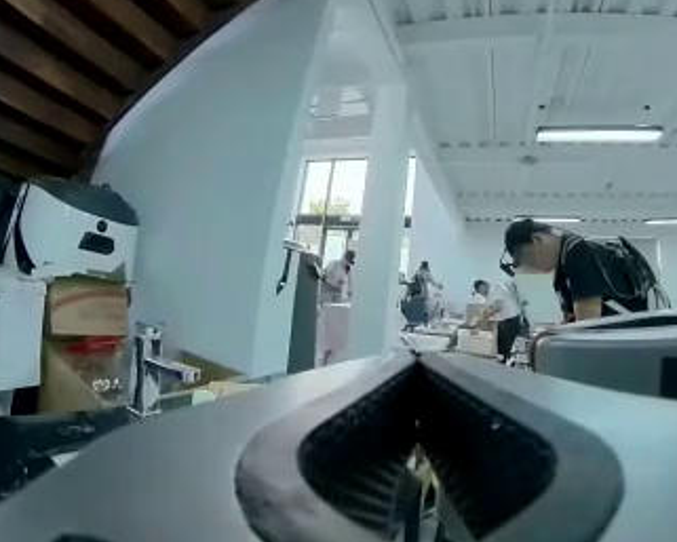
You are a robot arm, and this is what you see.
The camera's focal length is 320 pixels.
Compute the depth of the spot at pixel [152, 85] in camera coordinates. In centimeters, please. roughly 167.5cm
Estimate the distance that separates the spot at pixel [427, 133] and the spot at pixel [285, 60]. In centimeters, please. roughly 199.3cm
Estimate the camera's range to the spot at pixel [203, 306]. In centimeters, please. roughly 139.7cm
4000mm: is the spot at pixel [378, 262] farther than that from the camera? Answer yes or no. no
